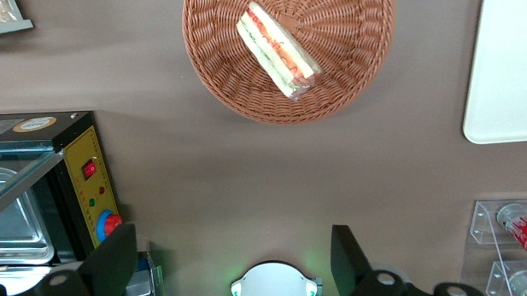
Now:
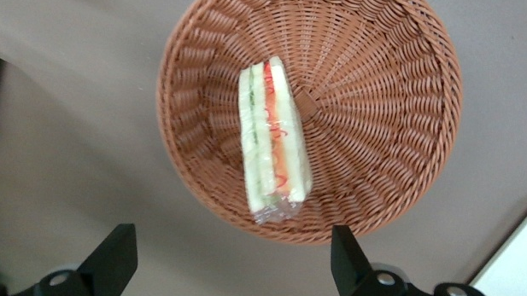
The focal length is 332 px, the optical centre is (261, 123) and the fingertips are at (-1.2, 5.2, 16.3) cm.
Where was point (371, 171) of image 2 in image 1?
[356, 39]
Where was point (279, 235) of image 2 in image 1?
[319, 113]
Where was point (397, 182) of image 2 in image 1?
[374, 35]
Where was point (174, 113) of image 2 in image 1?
[211, 75]
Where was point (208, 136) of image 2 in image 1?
[241, 80]
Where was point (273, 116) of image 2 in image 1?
[269, 37]
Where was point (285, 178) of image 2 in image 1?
[296, 67]
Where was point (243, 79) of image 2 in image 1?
[239, 29]
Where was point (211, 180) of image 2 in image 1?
[258, 105]
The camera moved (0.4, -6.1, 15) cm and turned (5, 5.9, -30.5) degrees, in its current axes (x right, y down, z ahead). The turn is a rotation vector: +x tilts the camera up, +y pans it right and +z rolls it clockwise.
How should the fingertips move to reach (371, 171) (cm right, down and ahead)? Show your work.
Match in image 1: (356, 39)
Lens distortion: small
Without the rotation = (356, 39) rotated by (-5, -5.9, 30.5) degrees = (341, 118)
Parallax in y = 118 − 171 = -53 px
Pixels from centre = 118 − 123 = -5 px
Depth = (focal length × move down − pixels from centre × move ahead) / parallax = (332 × (-6.1) − (-5) × 15) / (-53) = (-2025.2 − (-75)) / (-53) = -1950.2 / (-53) = 36.8 cm
Right of the camera = (x − centre x) × depth / focal length = (371 − 261) × 36.8 / 332 = 12.2 cm
Down from the camera = (y − centre y) × depth / focal length = (171 − 123) × 36.8 / 332 = 5.3 cm
From the fingertips = (right, down, depth) − fingertips = (12.2, 5.3, 36.8) − (-1.2, 5.2, 16.3) = (13.4, 0.1, 20.5) cm
Between the fingers? no
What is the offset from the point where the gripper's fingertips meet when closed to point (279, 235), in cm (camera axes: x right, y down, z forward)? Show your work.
Match in image 1: (319, 113)
Lens distortion: small
Without the rotation = (319, 113) rotated by (-5, -5.9, 30.5) degrees = (276, 162)
Parallax in y = 162 − 235 = -73 px
Pixels from centre = 162 − 123 = 39 px
Depth = (focal length × move down − pixels from centre × move ahead) / parallax = (332 × (-6.1) − 39 × 15) / (-73) = (-2025.2 − 585) / (-73) = -2610.2 / (-73) = 35.8 cm
Right of the camera = (x − centre x) × depth / focal length = (279 − 261) × 35.8 / 332 = 1.9 cm
Down from the camera = (y − centre y) × depth / focal length = (235 − 123) × 35.8 / 332 = 12.1 cm
From the fingertips = (right, down, depth) − fingertips = (1.9, 12.1, 35.8) − (-1.2, 5.2, 16.3) = (3.1, 6.9, 19.5) cm
Between the fingers? no
